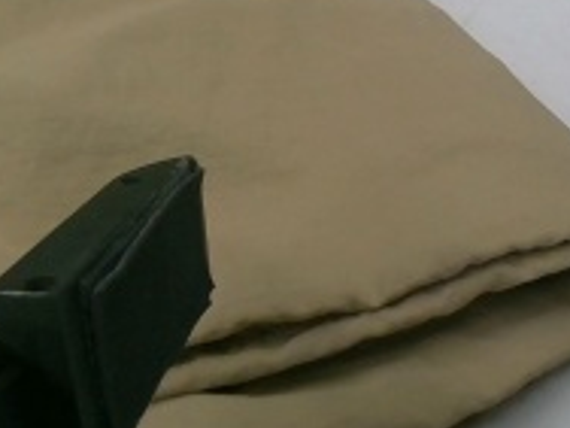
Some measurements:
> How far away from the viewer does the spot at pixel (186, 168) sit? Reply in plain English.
Relative to the camera, the spot at pixel (186, 168) sits at a depth of 9.9 centimetres.
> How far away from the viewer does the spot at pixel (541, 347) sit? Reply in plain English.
Relative to the camera, the spot at pixel (541, 347) sits at a depth of 14.9 centimetres.
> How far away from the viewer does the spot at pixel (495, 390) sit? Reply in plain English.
Relative to the camera, the spot at pixel (495, 390) sits at a depth of 14.4 centimetres.
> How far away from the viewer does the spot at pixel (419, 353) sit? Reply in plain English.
Relative to the camera, the spot at pixel (419, 353) sits at a depth of 15.3 centimetres.
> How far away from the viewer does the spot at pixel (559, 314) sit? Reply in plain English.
Relative to the camera, the spot at pixel (559, 314) sits at a depth of 15.3 centimetres.
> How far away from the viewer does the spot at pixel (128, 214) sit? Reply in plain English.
Relative to the camera, the spot at pixel (128, 214) sits at a depth of 8.6 centimetres.
